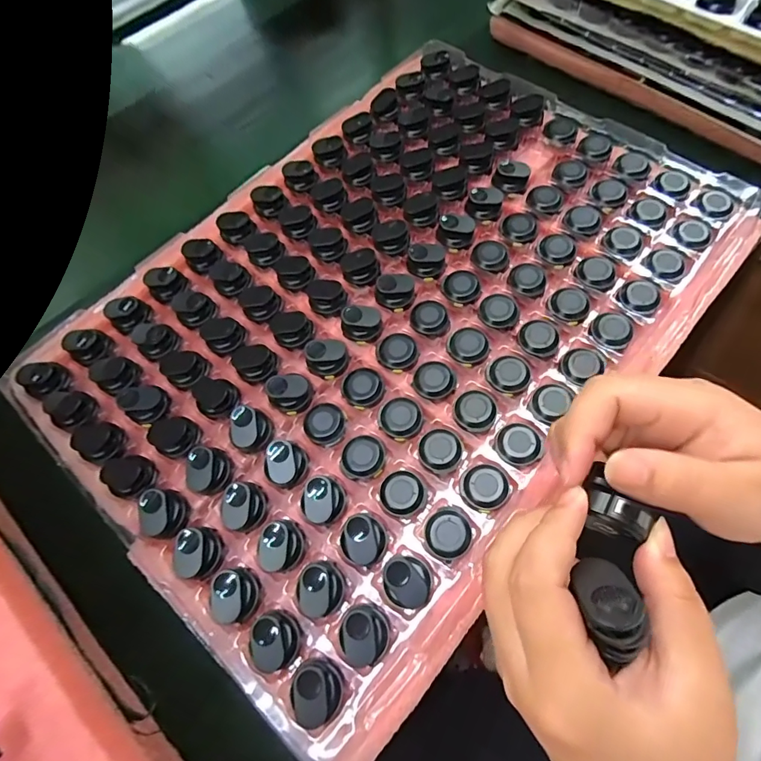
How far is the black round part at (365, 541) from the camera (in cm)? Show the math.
Endpoints: (363, 513), (363, 568)
Physical span ≈ 3.3 cm
Span in the image = 568 - 513 = 55 px
Focal length ≈ 440 px
Distance = focal length × physical span / span in the image = 440 × 3.3 / 55 = 26.4 cm
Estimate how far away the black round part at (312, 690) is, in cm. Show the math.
Endpoints: (315, 659), (315, 730)
Physical span ≈ 3.9 cm
Span in the image = 730 - 659 = 71 px
Distance = focal length × physical span / span in the image = 440 × 3.9 / 71 = 24.2 cm
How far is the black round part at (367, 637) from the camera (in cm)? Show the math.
Endpoints: (362, 604), (362, 669)
Physical span ≈ 3.6 cm
Span in the image = 669 - 604 = 65 px
Distance = focal length × physical span / span in the image = 440 × 3.6 / 65 = 24.4 cm
